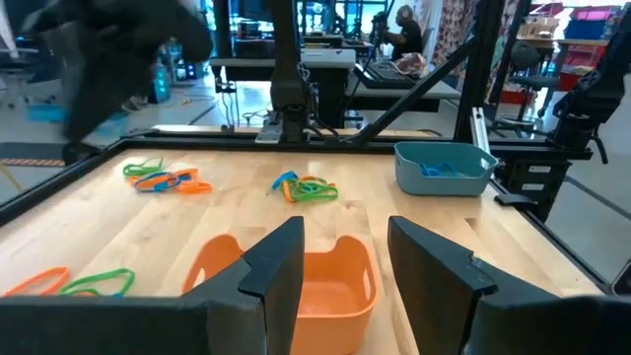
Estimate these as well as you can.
(1) How far off is the surface at column 17, row 110 from whoever took this picture? Use millimetres. Digits only.
Solution: 4176
(2) Could you estimate how far the orange basket @ column 325, row 287 is from the camera? Use millimetres. Digits only.
Solution: 325
(3) How far is the orange basket @ column 325, row 287 located from the surface at column 17, row 110? Use millimetres. Digits only.
Solution: 5632
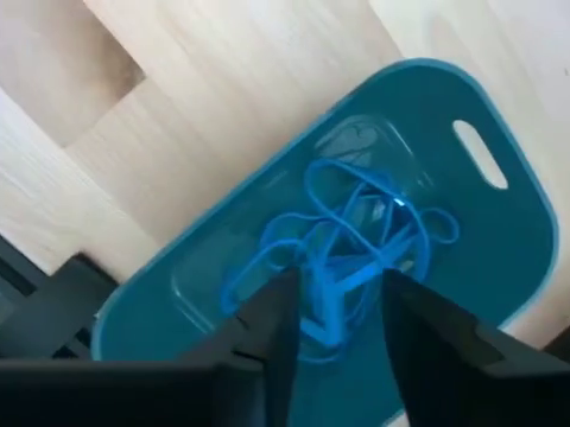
(4) How far off is the surface at column 198, row 45 from whoever took this picture? Use millimetres. Digits only.
Solution: 163
(5) Could you estimate how far the surface at column 144, row 287 is from the camera? Use millimetres. Digits only.
Solution: 147
(6) How far is the surface at column 21, row 195 located from the surface at column 198, row 45? Use millimetres. Digits only.
Solution: 97
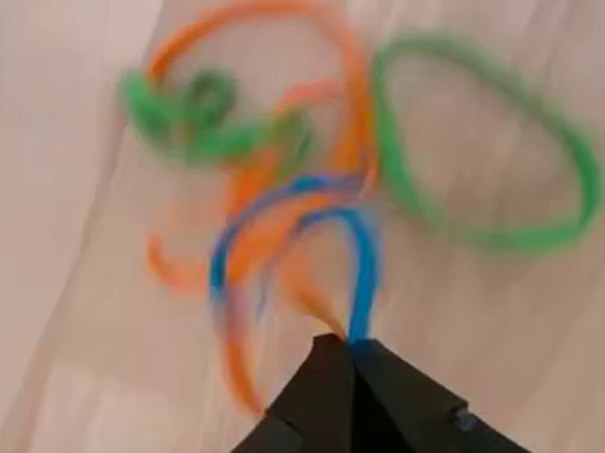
(7) How far off is the surface at column 427, row 382 from whoever took this picture? Use millimetres. Digits only.
Solution: 83
(8) Could you estimate how far the surface at column 434, row 24 is from the camera? Use millimetres. Digits only.
Solution: 159
(9) How far is the surface at column 434, row 24 located from the surface at column 323, row 253? Use millimetres. Digits only.
Solution: 68
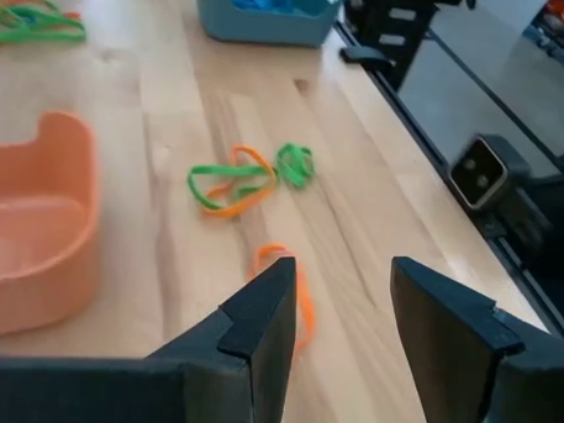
(10) How far off is the surface at column 212, row 86 from whoever took this picture? Use millimetres. Digits only.
Solution: 358
(11) Could you estimate how far the surface at column 133, row 291 is from the camera? Use millimetres. Digits only.
Solution: 218
(12) How far is the surface at column 133, row 291 located from the surface at column 212, row 86? Use millimetres. Digits only.
Solution: 208
